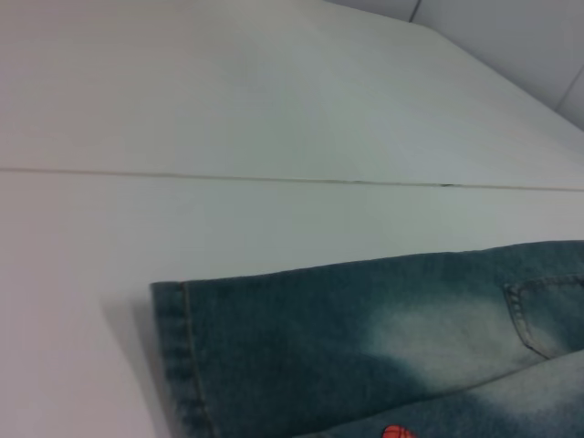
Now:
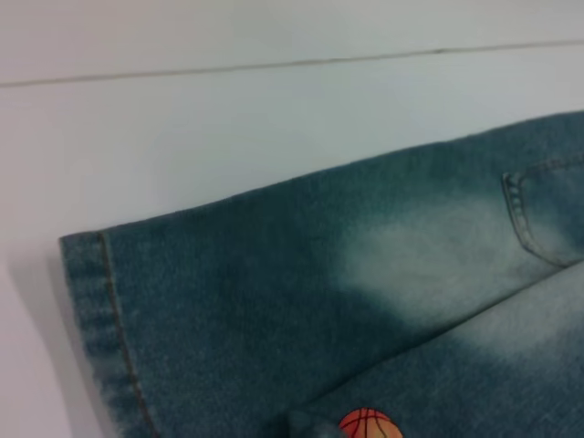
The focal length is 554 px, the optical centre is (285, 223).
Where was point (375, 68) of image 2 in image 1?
[393, 192]
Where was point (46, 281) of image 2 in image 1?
[132, 321]
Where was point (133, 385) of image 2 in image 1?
[201, 408]
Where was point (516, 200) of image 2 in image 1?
[517, 306]
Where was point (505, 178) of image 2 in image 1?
[506, 287]
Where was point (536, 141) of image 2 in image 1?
[531, 261]
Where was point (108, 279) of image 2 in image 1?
[185, 321]
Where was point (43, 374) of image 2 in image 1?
[129, 391]
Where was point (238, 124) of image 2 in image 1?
[283, 221]
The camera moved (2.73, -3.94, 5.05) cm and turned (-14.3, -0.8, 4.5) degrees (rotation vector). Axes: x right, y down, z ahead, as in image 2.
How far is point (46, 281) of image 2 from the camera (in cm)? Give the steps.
Match in image 1: (132, 321)
Lens distortion: small
With the camera's turn undone = (132, 321) rotated by (14.3, 0.8, -4.5) degrees = (145, 193)
Shift in x = 145 - 46 = 99 px
Pixels from centre = 145 - 285 = -140 px
Depth = (focal length * move right - pixels from centre * move ahead) / shift = (554 * 2.73 - (-140) * 5.05) / 99 = (1512.42 - (-707)) / 99 = 2219.42 / 99 = 22.4 cm
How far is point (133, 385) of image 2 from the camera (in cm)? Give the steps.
Match in image 1: (201, 408)
Lens distortion: small
With the camera's turn undone = (201, 408) rotated by (14.3, 0.8, -4.5) degrees = (222, 269)
Shift in y = 269 - 385 = -116 px
Pixels from centre = 269 - 223 = 46 px
Depth = (focal length * move down - pixels from centre * move ahead) / shift = (554 * (-3.94) - 46 * 5.05) / (-116) = (-2182.76 - 232.3) / (-116) = -2415.06 / (-116) = 20.8 cm
